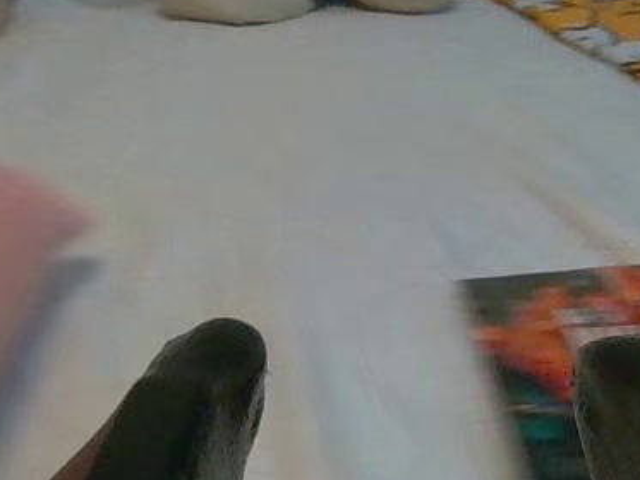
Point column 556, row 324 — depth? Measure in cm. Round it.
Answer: 40 cm
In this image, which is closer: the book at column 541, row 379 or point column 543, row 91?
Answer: the book at column 541, row 379
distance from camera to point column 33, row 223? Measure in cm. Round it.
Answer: 39 cm
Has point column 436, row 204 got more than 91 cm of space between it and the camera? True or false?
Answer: false
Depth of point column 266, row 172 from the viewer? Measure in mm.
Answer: 624 mm
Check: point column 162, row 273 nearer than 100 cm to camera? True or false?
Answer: true
